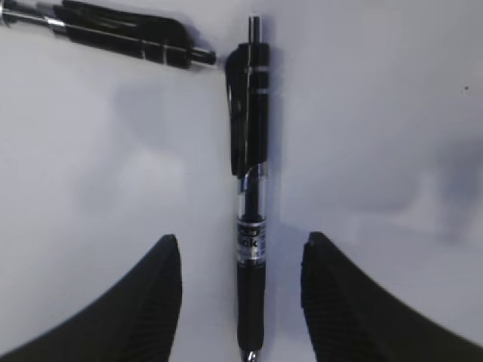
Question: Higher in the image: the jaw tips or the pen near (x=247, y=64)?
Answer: the pen near (x=247, y=64)

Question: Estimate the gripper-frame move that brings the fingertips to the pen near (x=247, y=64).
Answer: right 0.004m / up 0.052m / forward 0.035m

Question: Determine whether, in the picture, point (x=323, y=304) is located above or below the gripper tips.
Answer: below

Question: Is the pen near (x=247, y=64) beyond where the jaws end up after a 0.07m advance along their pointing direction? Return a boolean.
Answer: false

